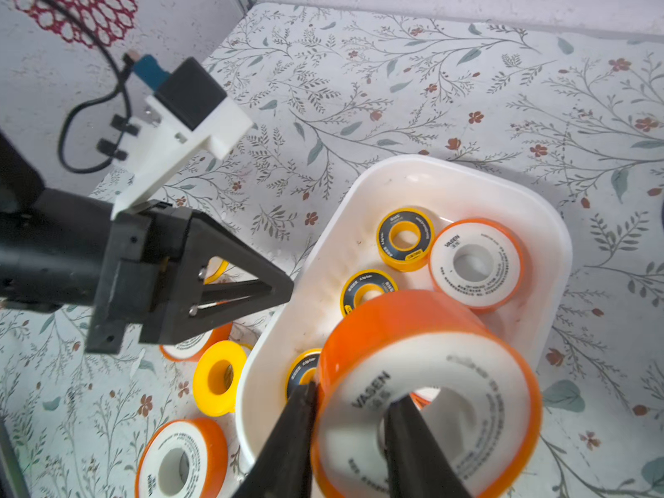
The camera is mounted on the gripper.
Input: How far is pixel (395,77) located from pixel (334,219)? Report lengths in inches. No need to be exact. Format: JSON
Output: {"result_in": 10}
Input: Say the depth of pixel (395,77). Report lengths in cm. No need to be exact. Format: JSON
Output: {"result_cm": 36}
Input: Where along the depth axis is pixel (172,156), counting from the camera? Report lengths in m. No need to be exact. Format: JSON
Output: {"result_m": 0.16}
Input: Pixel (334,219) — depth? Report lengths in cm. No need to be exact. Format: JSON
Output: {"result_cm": 23}
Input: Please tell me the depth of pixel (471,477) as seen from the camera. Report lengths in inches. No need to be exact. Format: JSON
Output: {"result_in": 3}
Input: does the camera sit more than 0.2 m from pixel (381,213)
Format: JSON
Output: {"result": true}
